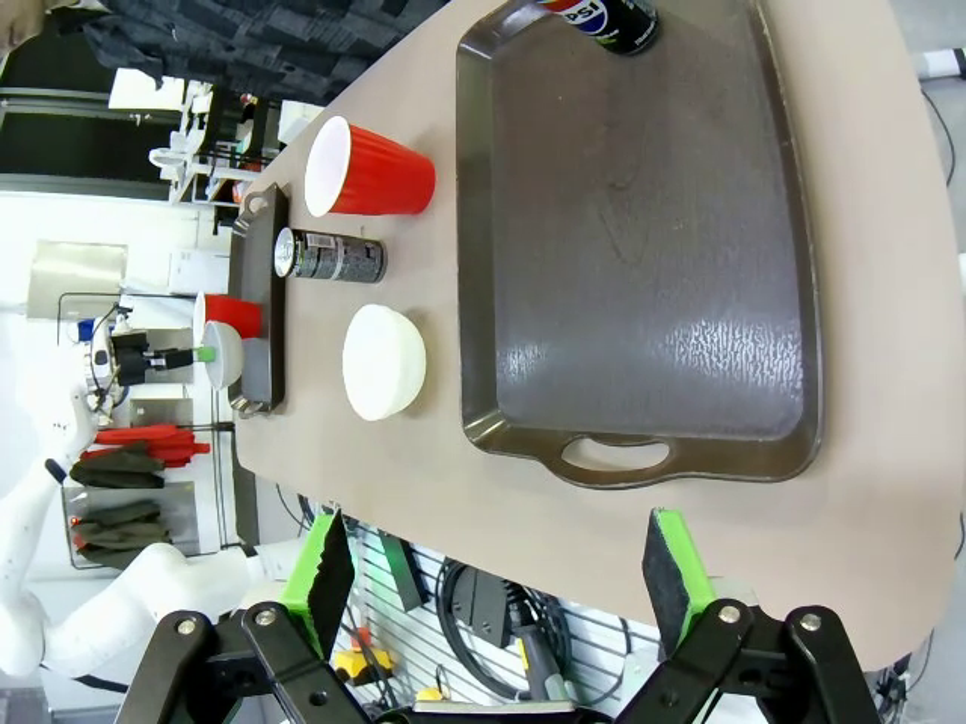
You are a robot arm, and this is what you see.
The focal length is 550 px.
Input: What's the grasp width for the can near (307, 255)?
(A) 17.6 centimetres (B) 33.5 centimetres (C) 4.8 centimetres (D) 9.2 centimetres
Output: C
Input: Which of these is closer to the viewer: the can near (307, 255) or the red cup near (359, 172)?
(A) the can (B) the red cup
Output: B
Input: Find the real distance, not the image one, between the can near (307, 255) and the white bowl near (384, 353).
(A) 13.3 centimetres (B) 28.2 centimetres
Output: A
